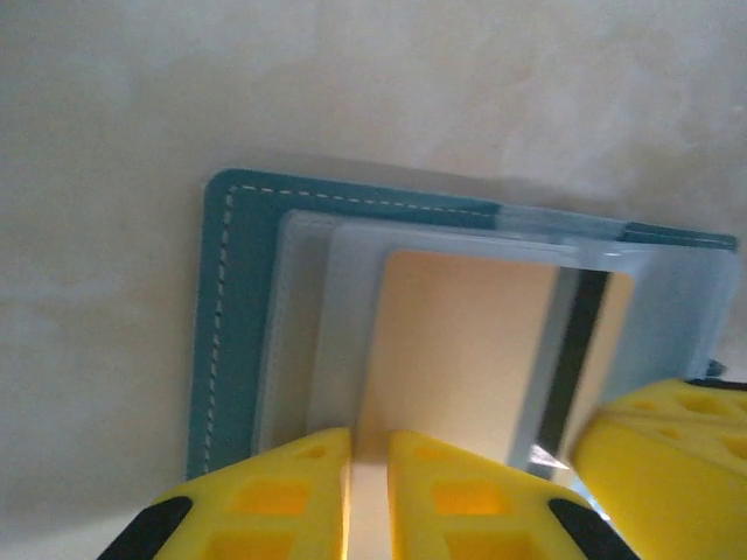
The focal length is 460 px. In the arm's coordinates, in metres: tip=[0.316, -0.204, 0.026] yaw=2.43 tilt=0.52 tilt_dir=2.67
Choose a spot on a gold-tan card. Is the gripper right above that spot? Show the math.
Gold-tan card: pixel (467, 351)
Spot straight below the gripper: (364, 445)
Offset right in the image ≈ 0.024 m
Offset up in the image ≈ 0.017 m
Image right, in the arm's axes = (cos(yaw), sin(yaw)) = (cos(2.43), sin(2.43)) = (-0.757, 0.653)
Image up, in the arm's axes = (-sin(yaw), cos(yaw)) = (-0.653, -0.757)
Move = offset right * image right + offset up * image up = 0.024 * (-0.757, 0.653) + 0.017 * (-0.653, -0.757) = (-0.029, 0.003) m
Goal = tip + move = (0.316, -0.204) + (-0.029, 0.003) = (0.287, -0.201) m
Length of the move = sqrt((-0.029)^2 + 0.003^2) = 0.029 m
Lined up (within 0.02 m)? 0.029 >= 0.02, so no
